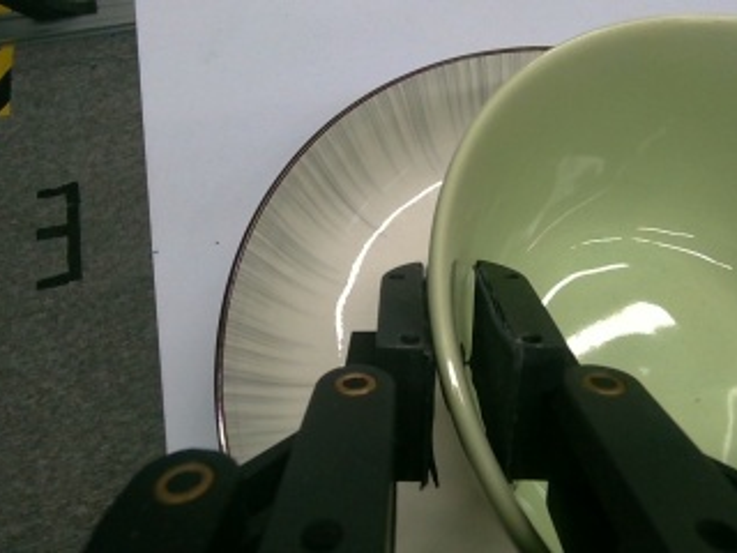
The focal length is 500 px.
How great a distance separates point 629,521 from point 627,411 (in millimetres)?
15

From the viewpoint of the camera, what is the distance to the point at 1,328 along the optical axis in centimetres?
78.2

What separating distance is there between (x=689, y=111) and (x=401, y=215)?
0.079 meters

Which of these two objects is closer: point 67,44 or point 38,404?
point 38,404

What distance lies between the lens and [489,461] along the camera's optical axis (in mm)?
69

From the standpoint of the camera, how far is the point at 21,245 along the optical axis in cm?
83.5

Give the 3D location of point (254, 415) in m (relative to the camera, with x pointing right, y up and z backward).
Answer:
(-0.026, -0.032, -0.115)

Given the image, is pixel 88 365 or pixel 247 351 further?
pixel 88 365

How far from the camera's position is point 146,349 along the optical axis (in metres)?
0.764

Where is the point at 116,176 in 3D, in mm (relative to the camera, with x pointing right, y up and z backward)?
(-432, 172, -883)

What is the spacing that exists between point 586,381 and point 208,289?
117mm

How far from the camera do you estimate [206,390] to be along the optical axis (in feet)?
0.461

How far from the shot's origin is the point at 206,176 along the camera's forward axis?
0.169 meters

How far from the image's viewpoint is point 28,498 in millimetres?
688

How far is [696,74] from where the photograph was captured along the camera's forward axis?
0.104m

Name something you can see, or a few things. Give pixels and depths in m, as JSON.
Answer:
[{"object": "pale green bowl", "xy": [692, 252], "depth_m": 0.135}]

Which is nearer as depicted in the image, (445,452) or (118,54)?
(445,452)
